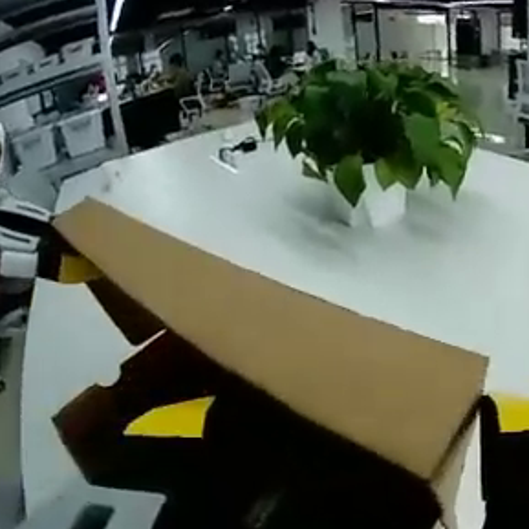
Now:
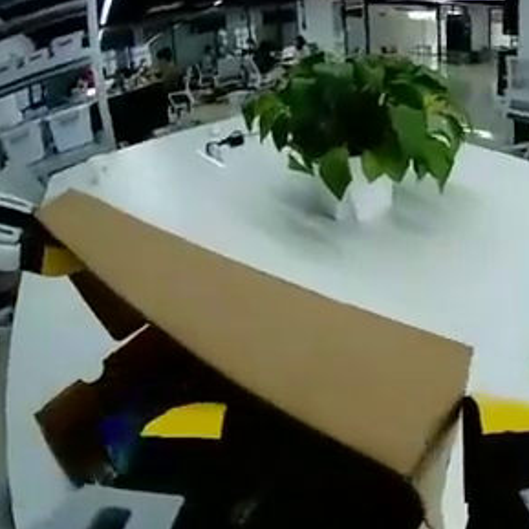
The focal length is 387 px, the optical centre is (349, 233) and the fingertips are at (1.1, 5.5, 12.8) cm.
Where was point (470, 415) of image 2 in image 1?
[488, 415]
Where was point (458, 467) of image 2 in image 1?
[474, 468]
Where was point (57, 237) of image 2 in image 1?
[74, 245]
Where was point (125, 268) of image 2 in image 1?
[142, 276]
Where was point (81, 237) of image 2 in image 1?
[98, 245]
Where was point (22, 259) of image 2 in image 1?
[40, 266]
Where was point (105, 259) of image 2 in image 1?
[122, 267]
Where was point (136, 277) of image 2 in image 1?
[153, 285]
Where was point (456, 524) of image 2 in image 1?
[470, 524]
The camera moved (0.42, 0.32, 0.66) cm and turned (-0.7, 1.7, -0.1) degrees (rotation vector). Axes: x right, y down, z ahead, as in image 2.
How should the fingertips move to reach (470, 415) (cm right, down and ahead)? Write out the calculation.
Match in image 1: (488, 415)
Lens distortion: too large to triangulate
Estimated depth: about 9.6 cm
Right of the camera: about 3.4 cm
Down from the camera: about 5.1 cm
Offset = (right, down, depth) - fingertips = (3.4, 5.1, 9.6) - (1.1, 5.5, 12.8) = (2.3, -0.4, -3.2) cm
Would closing now pinch that exact spot? maybe
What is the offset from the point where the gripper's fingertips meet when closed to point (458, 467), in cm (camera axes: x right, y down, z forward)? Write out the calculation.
Match in image 1: (474, 468)
Lens distortion: too large to triangulate
Estimated depth: about 28.0 cm
Right of the camera: about 9.4 cm
Down from the camera: about 20.2 cm
Offset = (right, down, depth) - fingertips = (9.4, 20.2, 28.0) - (1.1, 5.5, 12.8) = (8.3, 14.7, 15.2) cm
Would closing now pinch that exact spot? no
